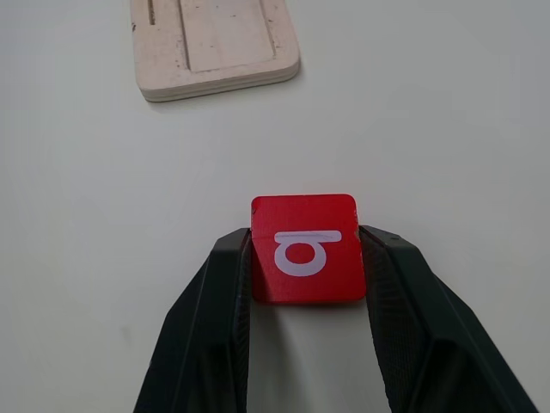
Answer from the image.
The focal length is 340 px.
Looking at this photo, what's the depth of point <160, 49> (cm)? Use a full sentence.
The distance between the lens and point <160, 49> is 12.8 cm.
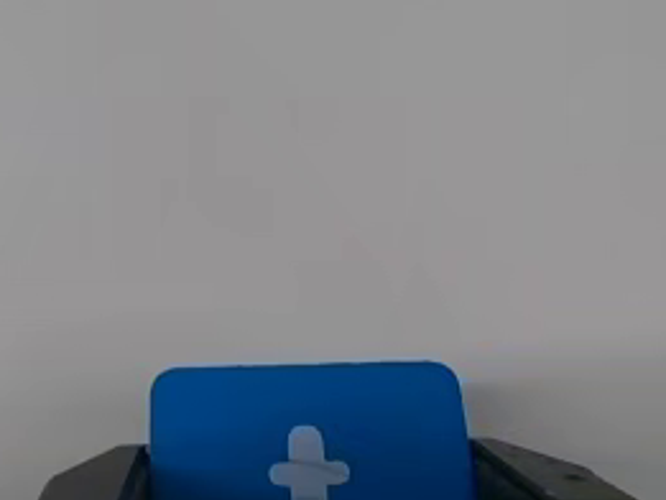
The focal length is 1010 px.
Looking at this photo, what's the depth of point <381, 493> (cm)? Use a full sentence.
The distance between the lens and point <381, 493> is 9.2 cm.
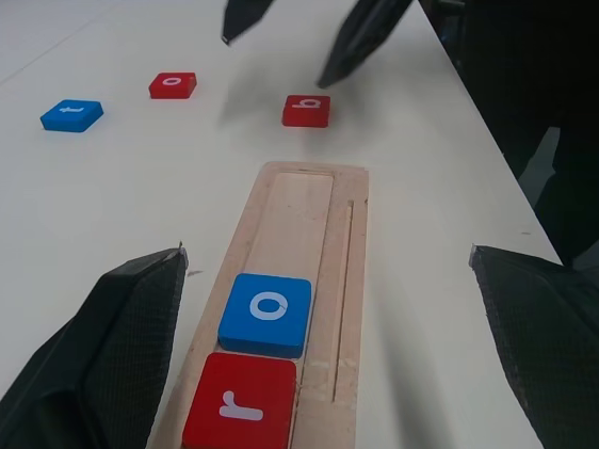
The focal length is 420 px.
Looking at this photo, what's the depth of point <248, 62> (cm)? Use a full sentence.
The distance between the lens and point <248, 62> is 36.3 cm.
